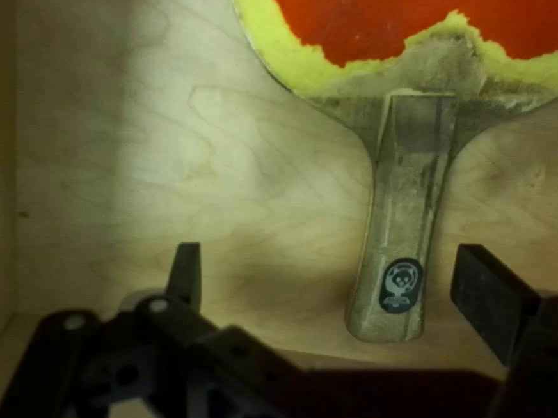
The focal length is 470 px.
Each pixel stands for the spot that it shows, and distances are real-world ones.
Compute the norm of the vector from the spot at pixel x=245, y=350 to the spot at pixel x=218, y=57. Best guess: 11.0 centimetres.
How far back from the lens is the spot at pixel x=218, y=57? Depth: 16.5 centimetres.
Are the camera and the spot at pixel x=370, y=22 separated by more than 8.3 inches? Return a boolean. False
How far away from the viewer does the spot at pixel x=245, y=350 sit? The depth is 9.1 centimetres.
